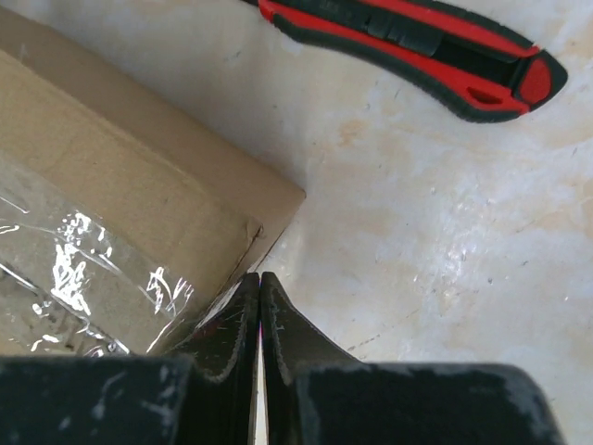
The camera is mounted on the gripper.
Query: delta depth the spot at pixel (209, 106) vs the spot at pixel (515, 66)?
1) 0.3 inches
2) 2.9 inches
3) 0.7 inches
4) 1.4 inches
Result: 4) 1.4 inches
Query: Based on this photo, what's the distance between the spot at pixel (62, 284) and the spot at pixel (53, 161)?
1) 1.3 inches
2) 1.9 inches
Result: 1) 1.3 inches
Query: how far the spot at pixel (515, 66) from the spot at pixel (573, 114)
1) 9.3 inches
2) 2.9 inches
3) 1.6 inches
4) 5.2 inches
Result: 3) 1.6 inches
